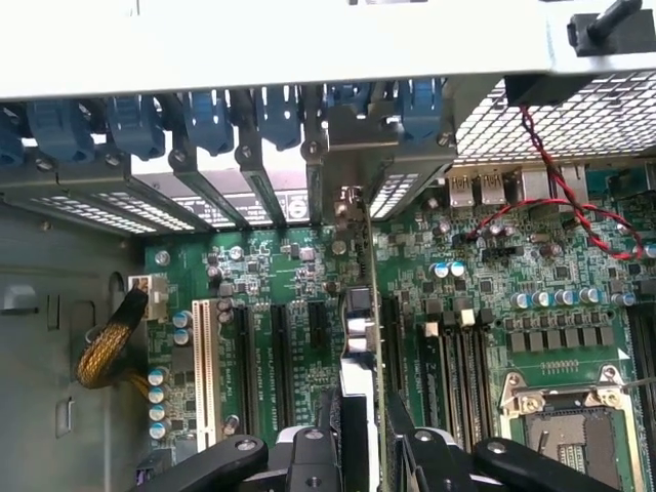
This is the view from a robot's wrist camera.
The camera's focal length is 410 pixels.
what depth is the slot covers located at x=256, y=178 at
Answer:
around 13.5 cm
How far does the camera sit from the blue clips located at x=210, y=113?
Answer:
around 10.9 cm
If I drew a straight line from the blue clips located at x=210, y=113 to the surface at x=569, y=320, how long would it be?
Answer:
around 22.3 cm
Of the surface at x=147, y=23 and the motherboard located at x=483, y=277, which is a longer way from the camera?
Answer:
the motherboard located at x=483, y=277
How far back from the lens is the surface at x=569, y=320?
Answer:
around 23.0 cm
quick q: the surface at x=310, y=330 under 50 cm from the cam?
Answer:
yes
